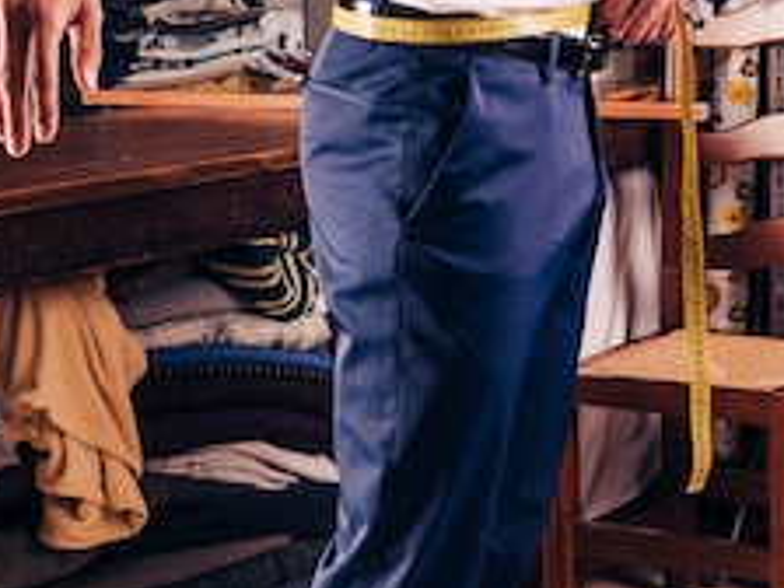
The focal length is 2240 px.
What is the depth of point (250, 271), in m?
3.129
